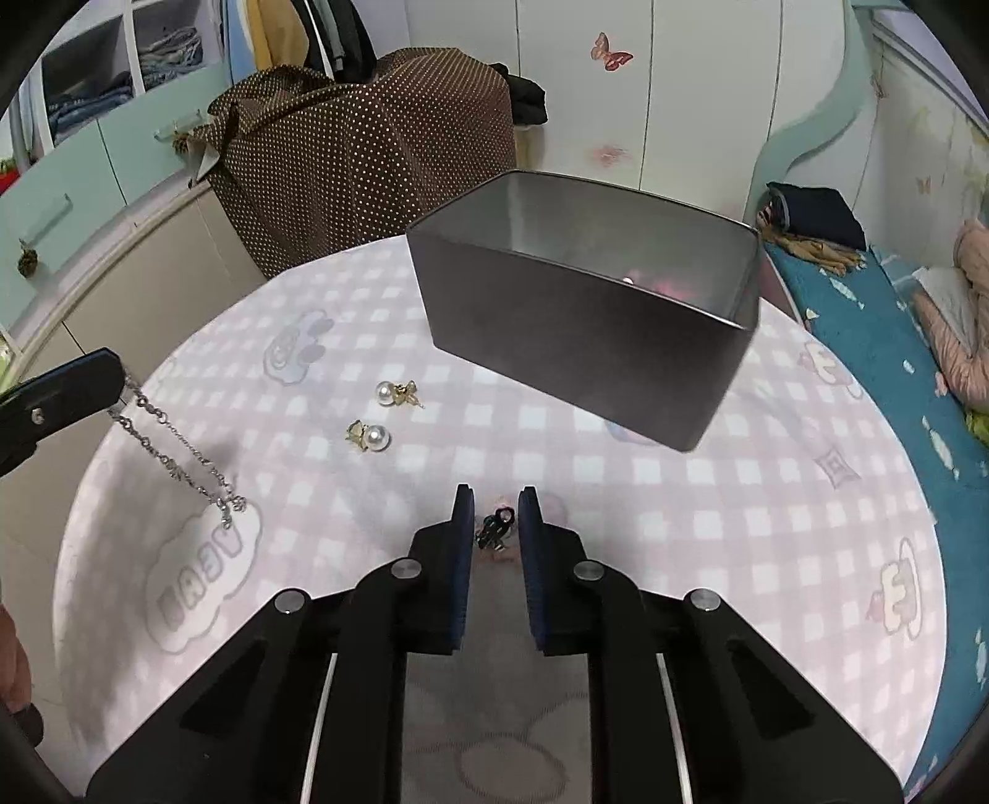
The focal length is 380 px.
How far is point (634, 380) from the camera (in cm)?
13.5
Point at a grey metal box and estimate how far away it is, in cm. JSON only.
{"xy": [593, 334], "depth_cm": 13.2}
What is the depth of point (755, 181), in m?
0.84
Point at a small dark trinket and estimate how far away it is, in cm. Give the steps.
Position in the image: (494, 528)
Edge pixels: (486, 549), (505, 505)
Size in pixels = sqrt((505 - 486)**2 + (549 - 505)**2) = 48 px
Actual size ~ 1.7 cm
Distance from the camera = focal length * actual size / size in pixels = 380 * 1.7 / 48 = 13.5 cm
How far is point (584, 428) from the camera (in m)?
0.16
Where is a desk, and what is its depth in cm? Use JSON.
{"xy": [772, 495], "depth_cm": 12.7}
